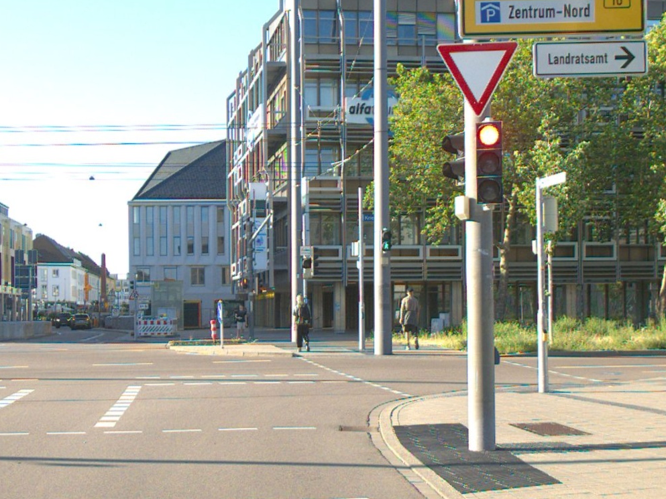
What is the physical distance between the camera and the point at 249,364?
1013 inches

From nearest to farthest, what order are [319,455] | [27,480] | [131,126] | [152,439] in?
1. [27,480]
2. [319,455]
3. [152,439]
4. [131,126]

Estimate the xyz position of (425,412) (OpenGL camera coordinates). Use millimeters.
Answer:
(1283, -2166, -15144)

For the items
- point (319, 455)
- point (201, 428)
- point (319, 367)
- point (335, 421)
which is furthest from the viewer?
point (319, 367)

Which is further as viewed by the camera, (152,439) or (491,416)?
(491,416)

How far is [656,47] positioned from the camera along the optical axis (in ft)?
37.4

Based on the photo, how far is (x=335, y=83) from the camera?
68.1m

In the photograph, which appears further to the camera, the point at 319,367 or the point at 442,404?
the point at 319,367

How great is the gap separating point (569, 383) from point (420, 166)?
3795 centimetres

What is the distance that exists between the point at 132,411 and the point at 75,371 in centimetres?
896

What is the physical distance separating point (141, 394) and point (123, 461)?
782 cm

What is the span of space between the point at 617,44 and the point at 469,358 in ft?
56.3

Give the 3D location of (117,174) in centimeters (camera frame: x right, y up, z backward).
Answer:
(-734, 246, -3671)

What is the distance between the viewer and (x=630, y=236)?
73389mm

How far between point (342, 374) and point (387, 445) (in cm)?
1120

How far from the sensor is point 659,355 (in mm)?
29716

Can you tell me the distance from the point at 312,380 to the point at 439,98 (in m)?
38.0

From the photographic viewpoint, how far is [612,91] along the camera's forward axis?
59960 mm

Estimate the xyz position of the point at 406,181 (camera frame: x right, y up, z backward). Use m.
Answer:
(4.53, 4.01, -68.33)

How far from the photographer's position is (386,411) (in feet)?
50.4

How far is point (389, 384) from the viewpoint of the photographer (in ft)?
67.5

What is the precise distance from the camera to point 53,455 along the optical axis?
10550 millimetres

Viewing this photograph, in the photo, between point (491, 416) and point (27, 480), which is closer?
point (27, 480)
